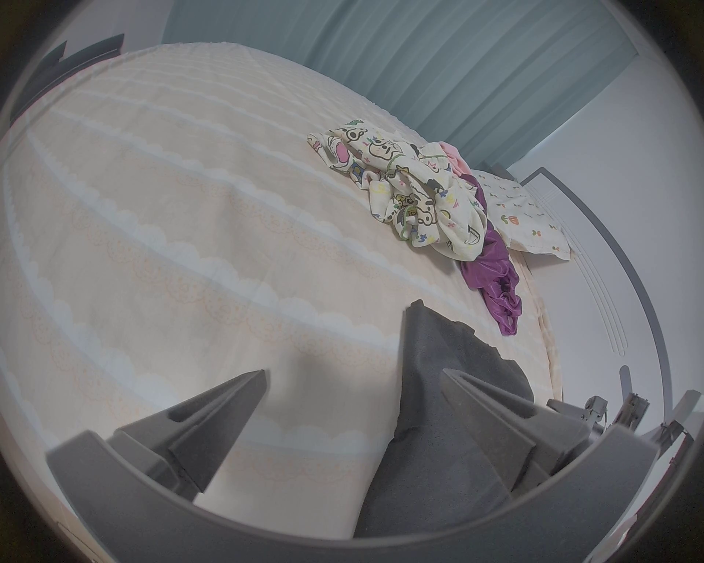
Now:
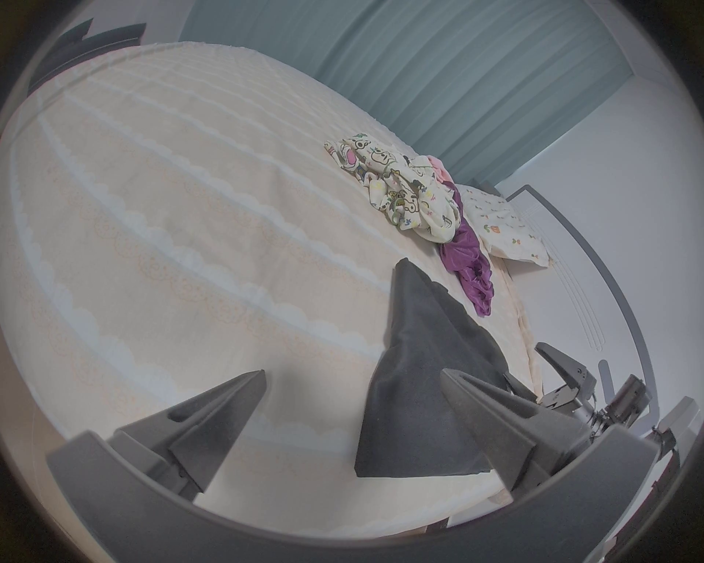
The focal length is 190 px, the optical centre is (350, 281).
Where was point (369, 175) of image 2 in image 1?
[367, 174]
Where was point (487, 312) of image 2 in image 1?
[513, 331]
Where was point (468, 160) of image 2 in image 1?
[476, 142]
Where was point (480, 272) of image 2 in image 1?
[507, 287]
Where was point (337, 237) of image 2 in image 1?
[322, 285]
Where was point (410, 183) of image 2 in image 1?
[424, 184]
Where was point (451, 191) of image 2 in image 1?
[473, 189]
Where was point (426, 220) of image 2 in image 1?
[446, 234]
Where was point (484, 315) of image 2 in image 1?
[509, 335]
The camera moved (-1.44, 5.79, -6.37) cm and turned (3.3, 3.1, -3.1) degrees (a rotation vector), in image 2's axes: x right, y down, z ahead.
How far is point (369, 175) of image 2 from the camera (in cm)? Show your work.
Same point in image 1: (367, 174)
Lens distortion: too large to triangulate
Depth ~ 29.8 cm
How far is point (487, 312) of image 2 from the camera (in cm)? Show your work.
Same point in image 1: (513, 331)
Lens distortion: too large to triangulate
Depth ~ 35.5 cm
